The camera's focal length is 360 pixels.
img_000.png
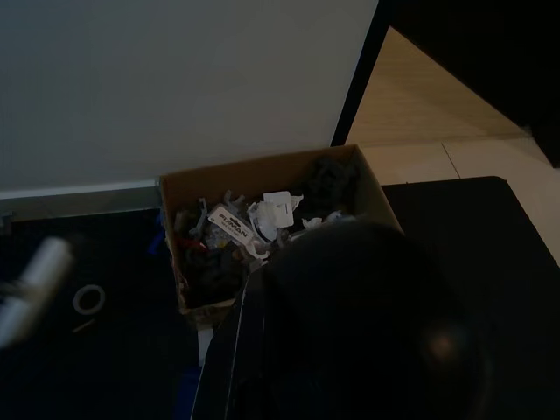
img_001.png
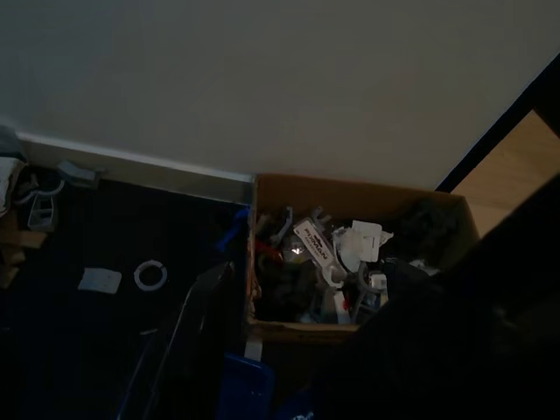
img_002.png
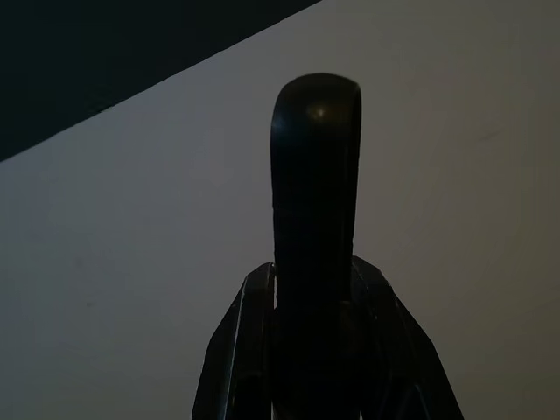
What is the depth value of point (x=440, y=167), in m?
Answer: 0.381 metres
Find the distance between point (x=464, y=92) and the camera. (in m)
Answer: 0.351 metres
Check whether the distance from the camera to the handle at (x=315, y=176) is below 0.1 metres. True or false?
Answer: true
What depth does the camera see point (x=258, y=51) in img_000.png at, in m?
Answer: 0.485 metres
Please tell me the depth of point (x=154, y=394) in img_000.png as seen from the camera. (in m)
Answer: 0.566 metres
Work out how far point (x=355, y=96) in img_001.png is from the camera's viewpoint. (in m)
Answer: 0.490 metres
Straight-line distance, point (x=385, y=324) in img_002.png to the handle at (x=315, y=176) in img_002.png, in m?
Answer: 0.034 metres
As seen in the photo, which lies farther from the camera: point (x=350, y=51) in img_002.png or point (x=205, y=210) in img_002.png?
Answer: point (x=205, y=210) in img_002.png
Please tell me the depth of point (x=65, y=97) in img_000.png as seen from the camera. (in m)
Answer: 0.493 metres
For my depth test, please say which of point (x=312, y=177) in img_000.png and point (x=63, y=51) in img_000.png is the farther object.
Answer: point (x=312, y=177) in img_000.png
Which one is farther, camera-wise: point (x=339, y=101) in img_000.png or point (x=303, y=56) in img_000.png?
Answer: point (x=339, y=101) in img_000.png
